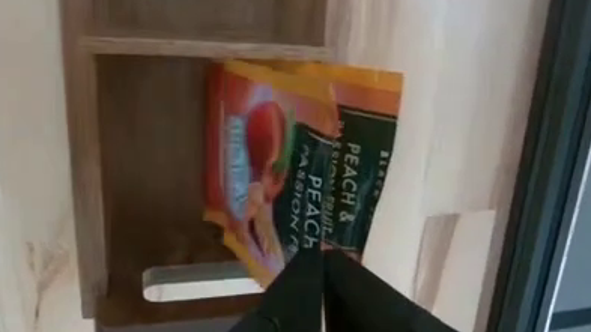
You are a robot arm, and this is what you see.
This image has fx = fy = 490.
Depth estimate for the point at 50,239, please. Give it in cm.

I'd estimate 18.3 centimetres.

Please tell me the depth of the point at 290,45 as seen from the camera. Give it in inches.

The camera is 5.6 inches from the point at 290,45.

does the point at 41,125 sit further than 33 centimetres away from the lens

no

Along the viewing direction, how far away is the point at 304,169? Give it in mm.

137 millimetres.

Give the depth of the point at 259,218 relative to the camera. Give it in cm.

It's 15.2 centimetres away.

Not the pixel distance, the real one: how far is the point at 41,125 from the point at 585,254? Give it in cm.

Estimated: 177.3 centimetres.

